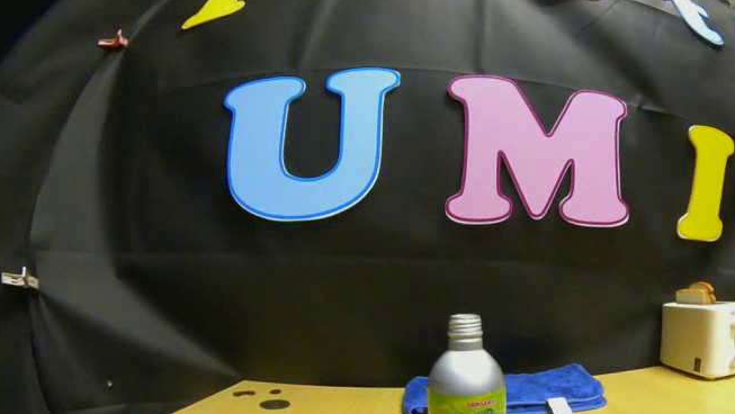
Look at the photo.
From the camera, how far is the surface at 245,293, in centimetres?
Depth: 60.2 centimetres.
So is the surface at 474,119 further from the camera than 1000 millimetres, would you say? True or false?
False.
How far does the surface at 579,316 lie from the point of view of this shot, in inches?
I'd estimate 20.1 inches.
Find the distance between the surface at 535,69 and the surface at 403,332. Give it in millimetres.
Best guess: 601 millimetres.
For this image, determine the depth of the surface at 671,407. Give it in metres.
The surface at 671,407 sits about 0.279 metres away.
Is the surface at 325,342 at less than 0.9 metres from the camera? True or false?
True.
